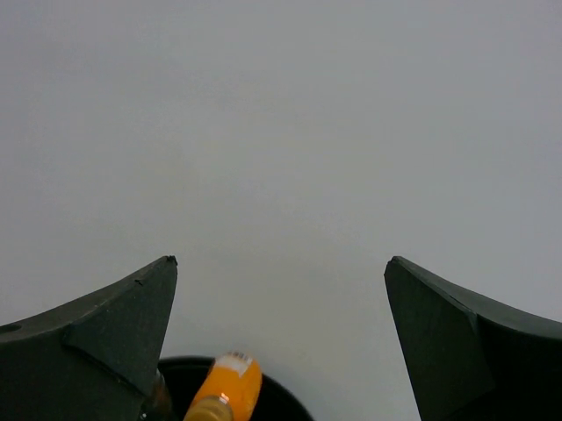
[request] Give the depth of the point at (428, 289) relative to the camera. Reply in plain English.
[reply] Looks like 4.2in.
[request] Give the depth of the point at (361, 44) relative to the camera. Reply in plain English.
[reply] Looks like 13.7in.
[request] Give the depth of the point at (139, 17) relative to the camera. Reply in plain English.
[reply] Looks like 16.9in.
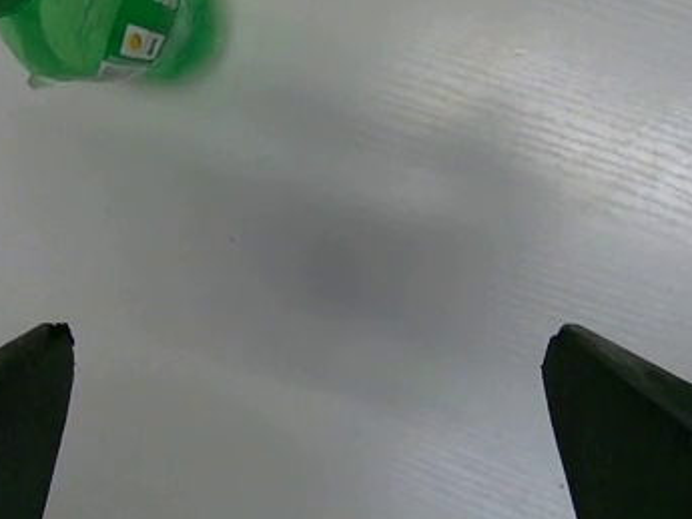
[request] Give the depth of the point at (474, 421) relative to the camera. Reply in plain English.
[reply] Looks like 14.3in.
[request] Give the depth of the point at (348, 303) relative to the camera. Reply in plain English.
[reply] Looks like 14.4in.
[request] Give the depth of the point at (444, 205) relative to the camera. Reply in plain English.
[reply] Looks like 13.8in.
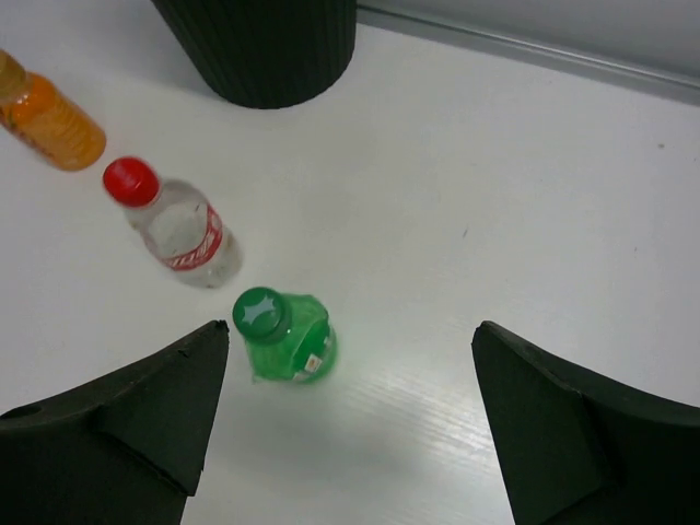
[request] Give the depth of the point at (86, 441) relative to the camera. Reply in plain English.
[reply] Looks like 2.7in.
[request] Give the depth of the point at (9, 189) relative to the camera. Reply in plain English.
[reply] Looks like 17.7in.
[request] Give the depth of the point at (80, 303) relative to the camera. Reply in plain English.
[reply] Looks like 15.9in.
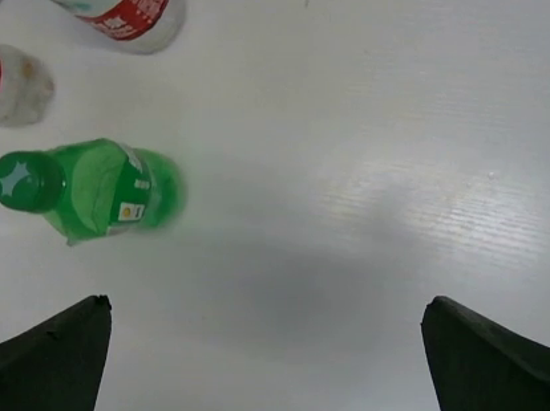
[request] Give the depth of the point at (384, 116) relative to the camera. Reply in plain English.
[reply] Looks like 14.6in.
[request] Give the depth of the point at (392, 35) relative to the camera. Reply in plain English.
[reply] Looks like 14.6in.
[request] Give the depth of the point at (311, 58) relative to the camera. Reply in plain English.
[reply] Looks like 15.1in.
